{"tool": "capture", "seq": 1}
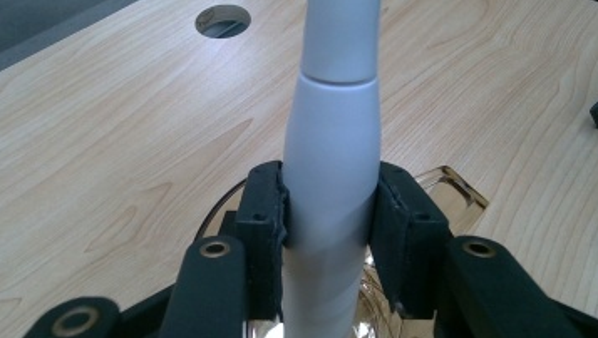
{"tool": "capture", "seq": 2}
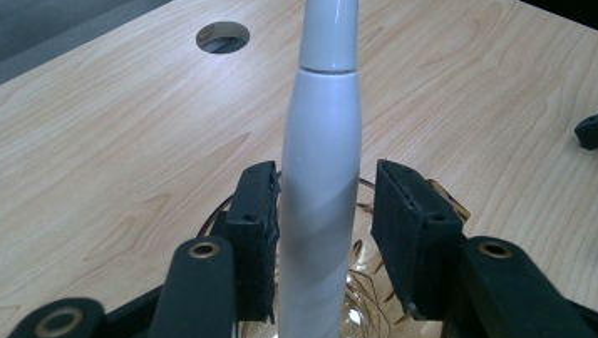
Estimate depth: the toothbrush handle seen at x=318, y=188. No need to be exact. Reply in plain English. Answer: The toothbrush handle seen at x=318, y=188 has a depth from the camera of 9 centimetres.
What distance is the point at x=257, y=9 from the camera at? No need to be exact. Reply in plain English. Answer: The depth of the point at x=257, y=9 is 36 centimetres.
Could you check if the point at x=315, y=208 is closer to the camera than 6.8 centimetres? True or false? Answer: False
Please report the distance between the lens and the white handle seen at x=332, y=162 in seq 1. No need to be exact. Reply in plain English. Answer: The range from the camera to the white handle seen at x=332, y=162 in seq 1 is 8 centimetres.
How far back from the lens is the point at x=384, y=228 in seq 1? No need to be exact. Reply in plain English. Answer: The estimated depth of the point at x=384, y=228 in seq 1 from the camera is 9 centimetres.
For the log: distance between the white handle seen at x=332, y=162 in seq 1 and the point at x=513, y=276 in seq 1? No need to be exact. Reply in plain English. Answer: The distance separating the white handle seen at x=332, y=162 in seq 1 and the point at x=513, y=276 in seq 1 is roughly 4 centimetres.
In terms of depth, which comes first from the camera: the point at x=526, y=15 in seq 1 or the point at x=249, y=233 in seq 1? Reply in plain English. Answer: Out of the point at x=526, y=15 in seq 1 and the point at x=249, y=233 in seq 1, closest to the camera is the point at x=249, y=233 in seq 1.
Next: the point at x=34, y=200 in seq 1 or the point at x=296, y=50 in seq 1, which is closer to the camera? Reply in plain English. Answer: Between the point at x=34, y=200 in seq 1 and the point at x=296, y=50 in seq 1, the one that comes first in depth is the point at x=34, y=200 in seq 1.
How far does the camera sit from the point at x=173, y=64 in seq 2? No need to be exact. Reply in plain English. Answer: Judging by eye, the point at x=173, y=64 in seq 2 is 31 centimetres from the camera.
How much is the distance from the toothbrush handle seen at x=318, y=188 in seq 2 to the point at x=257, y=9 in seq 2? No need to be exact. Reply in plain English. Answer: Straight-line distance, the toothbrush handle seen at x=318, y=188 in seq 2 to the point at x=257, y=9 in seq 2: 31 centimetres.
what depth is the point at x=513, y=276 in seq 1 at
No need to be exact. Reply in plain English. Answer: Along the camera's viewing axis, the point at x=513, y=276 in seq 1 is 6 centimetres out.
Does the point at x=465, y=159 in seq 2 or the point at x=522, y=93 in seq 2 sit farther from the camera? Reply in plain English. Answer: Depth comparison of the point at x=465, y=159 in seq 2 and the point at x=522, y=93 in seq 2: the farther is the point at x=522, y=93 in seq 2.
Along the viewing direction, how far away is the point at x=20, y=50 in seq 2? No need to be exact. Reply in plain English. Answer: From the lens, the point at x=20, y=50 in seq 2 is about 119 centimetres away.
